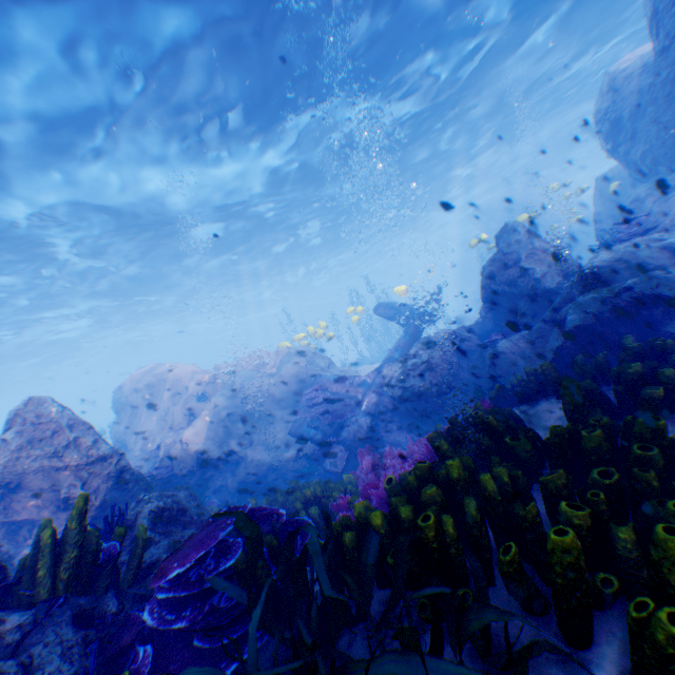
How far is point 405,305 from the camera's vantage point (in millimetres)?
15805

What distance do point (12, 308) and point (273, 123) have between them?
21.1 metres

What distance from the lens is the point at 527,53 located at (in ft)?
50.7

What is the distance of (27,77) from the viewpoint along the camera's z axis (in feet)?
28.6

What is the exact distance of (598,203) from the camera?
1541 centimetres

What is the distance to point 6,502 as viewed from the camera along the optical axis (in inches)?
259

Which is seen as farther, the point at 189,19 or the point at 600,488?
the point at 189,19

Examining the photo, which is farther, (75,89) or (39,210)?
(39,210)

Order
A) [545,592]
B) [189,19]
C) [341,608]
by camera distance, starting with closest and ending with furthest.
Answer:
[341,608] → [545,592] → [189,19]

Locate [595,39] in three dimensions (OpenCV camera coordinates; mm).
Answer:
(12488, -14428, 16344)

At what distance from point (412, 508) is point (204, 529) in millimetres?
1980

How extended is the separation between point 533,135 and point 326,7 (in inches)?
889

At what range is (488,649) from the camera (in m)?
1.80

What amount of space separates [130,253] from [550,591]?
78.0 feet

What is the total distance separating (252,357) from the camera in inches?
637

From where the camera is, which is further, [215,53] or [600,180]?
[600,180]

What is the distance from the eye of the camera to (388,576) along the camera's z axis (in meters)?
2.35

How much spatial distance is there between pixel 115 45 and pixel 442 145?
18391mm

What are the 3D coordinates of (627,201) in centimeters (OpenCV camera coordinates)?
(895, -419, 1043)

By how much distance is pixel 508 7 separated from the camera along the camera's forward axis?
40.6ft

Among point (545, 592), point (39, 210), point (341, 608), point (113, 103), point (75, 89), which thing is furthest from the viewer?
point (39, 210)

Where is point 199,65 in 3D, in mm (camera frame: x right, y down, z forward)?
(-4142, -8173, 10156)

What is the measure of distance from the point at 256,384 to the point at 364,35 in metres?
12.8
